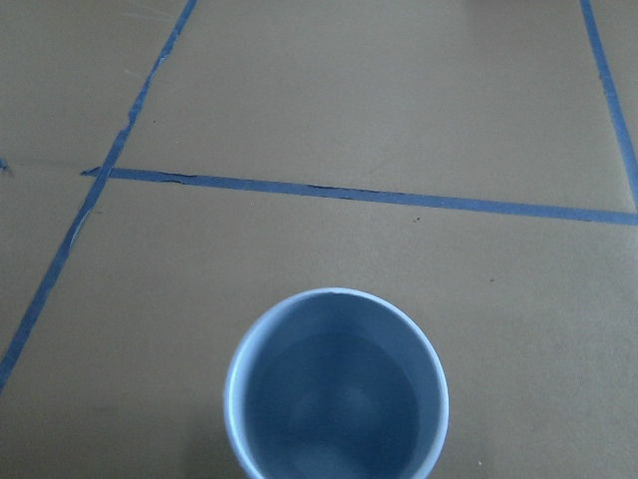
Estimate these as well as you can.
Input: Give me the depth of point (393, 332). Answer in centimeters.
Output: Around 18.3 centimeters.
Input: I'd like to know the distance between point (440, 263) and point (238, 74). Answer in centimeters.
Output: The distance is about 25.1 centimeters.
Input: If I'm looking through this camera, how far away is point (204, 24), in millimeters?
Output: The camera is 459 millimeters from point (204, 24).
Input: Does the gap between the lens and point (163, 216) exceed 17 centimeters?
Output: yes
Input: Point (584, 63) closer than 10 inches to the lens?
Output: no
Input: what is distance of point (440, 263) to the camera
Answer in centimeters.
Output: It's 30.5 centimeters away.
